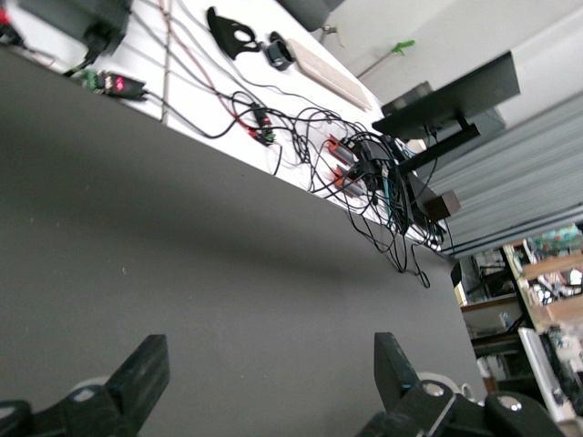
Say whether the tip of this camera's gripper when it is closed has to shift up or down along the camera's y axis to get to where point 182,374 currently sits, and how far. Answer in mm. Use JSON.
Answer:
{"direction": "down", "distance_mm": 122}

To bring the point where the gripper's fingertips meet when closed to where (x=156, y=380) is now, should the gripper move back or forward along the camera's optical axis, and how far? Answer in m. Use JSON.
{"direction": "back", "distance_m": 0.026}

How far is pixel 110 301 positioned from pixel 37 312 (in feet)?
0.23

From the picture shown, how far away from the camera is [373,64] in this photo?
8.383 ft

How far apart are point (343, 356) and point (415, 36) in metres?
2.42

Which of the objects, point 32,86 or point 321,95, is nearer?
point 32,86

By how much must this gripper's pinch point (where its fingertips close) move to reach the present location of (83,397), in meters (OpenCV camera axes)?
(-0.052, -0.011, -0.061)

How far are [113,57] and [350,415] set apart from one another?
2.311 ft

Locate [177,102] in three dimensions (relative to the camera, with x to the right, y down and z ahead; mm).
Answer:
(-201, -205, 601)

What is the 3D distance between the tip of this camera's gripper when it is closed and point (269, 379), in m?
0.39

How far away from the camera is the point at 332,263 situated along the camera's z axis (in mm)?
756

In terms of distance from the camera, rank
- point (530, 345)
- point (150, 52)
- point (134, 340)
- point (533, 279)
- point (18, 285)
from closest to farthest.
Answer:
1. point (18, 285)
2. point (134, 340)
3. point (150, 52)
4. point (530, 345)
5. point (533, 279)

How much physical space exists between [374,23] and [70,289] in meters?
2.49

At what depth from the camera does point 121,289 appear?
16.05 inches

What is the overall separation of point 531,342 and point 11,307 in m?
2.39

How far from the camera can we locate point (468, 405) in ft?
0.34

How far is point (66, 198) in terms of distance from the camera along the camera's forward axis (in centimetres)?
40.1

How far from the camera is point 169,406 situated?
39.8 cm

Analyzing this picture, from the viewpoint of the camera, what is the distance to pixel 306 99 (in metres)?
0.99

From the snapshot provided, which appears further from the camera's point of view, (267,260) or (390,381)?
(267,260)

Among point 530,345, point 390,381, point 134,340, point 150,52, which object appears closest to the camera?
point 390,381

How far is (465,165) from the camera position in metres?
2.49

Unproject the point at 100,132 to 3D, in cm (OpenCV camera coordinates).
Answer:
(-25.7, -11.9, 46.5)

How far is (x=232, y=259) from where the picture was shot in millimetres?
553

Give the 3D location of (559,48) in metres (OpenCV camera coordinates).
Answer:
(1.400, -0.917, 1.852)

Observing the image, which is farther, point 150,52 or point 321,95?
point 321,95

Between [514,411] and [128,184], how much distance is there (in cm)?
47.7
